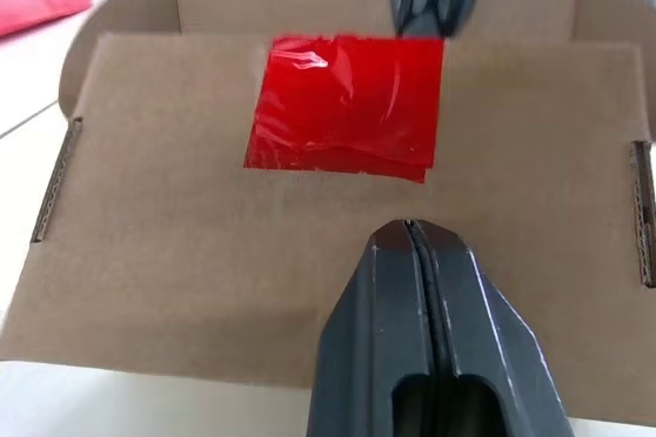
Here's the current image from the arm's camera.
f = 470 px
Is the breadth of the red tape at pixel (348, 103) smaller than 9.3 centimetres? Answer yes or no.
Yes

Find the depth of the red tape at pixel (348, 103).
The red tape at pixel (348, 103) appears at a camera distance of 112 millimetres.

